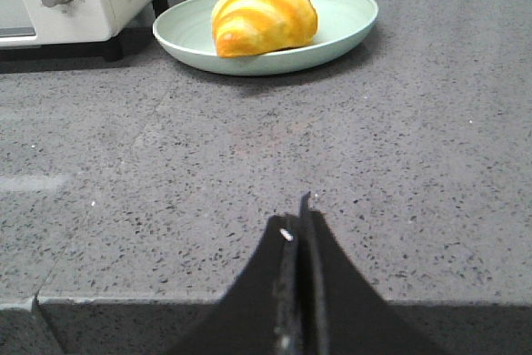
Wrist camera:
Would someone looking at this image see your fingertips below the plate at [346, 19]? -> yes
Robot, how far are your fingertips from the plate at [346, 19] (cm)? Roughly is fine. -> 34 cm
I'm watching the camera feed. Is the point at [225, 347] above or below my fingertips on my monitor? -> below
